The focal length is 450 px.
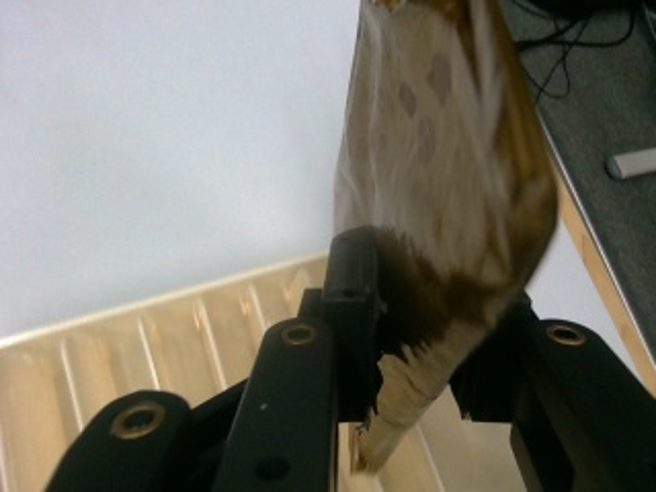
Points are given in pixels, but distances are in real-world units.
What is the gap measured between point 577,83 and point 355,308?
62.00 inches

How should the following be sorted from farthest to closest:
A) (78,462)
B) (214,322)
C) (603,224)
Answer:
1. (603,224)
2. (214,322)
3. (78,462)

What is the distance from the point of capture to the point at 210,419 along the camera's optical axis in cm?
6.7

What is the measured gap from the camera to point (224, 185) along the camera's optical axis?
28.8 centimetres

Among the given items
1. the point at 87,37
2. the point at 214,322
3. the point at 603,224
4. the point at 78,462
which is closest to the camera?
the point at 78,462

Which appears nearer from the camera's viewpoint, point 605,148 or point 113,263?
point 113,263

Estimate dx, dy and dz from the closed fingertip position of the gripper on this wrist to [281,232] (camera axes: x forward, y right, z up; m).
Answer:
(0.175, -0.046, 0.015)

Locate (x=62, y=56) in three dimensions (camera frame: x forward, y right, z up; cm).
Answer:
(29.2, -16.6, 12.0)

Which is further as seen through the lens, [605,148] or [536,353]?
[605,148]

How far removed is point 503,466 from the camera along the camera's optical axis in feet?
0.871

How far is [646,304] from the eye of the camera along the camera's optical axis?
1.166 m

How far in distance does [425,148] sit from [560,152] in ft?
4.529

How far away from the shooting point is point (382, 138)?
82 mm

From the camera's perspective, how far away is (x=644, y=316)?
1.153m

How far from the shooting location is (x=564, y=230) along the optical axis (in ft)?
1.111

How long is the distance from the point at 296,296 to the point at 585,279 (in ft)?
0.740

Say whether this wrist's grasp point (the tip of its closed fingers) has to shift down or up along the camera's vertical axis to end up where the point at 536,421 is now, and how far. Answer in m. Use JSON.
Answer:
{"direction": "down", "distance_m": 0.022}

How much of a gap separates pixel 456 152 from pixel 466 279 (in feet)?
0.056

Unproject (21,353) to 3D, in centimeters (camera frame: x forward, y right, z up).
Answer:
(22.4, -14.6, -5.2)

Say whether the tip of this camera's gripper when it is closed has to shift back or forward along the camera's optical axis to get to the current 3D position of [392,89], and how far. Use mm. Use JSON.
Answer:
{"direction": "back", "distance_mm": 37}

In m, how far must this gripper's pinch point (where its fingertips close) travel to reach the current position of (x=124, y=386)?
0.184

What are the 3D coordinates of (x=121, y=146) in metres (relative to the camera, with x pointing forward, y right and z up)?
(0.282, -0.125, 0.061)

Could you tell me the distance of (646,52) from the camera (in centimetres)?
146.6

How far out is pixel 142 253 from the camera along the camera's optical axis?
0.264 metres

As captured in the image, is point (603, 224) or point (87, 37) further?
point (603, 224)

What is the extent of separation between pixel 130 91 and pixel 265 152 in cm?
9.3

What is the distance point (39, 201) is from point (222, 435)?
0.812 feet
